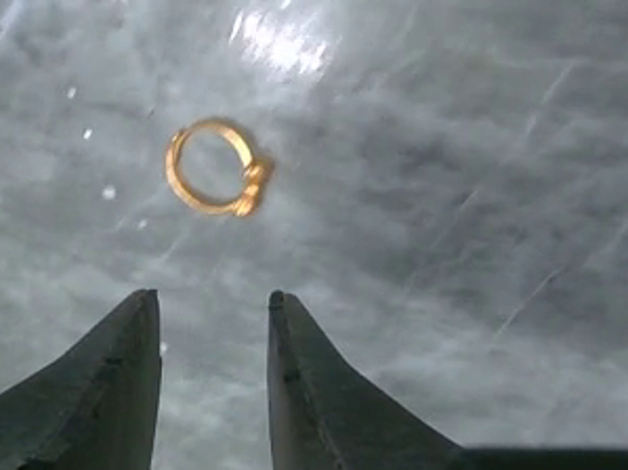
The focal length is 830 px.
In this photo, of the surface at (311, 43) and the surface at (242, 456), the more distant one is the surface at (242, 456).
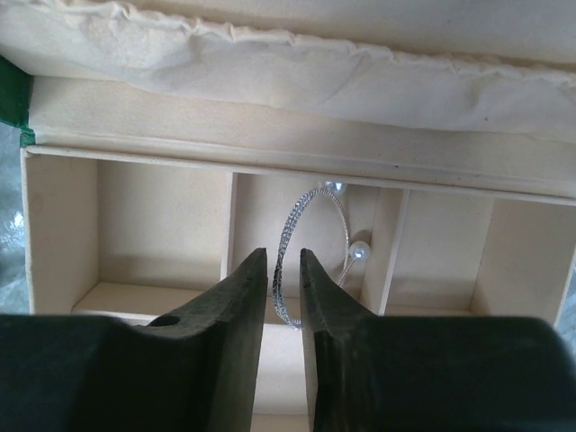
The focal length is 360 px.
In this photo, of the surface at (160, 254) and the surface at (335, 122), the more distant one is the surface at (160, 254).
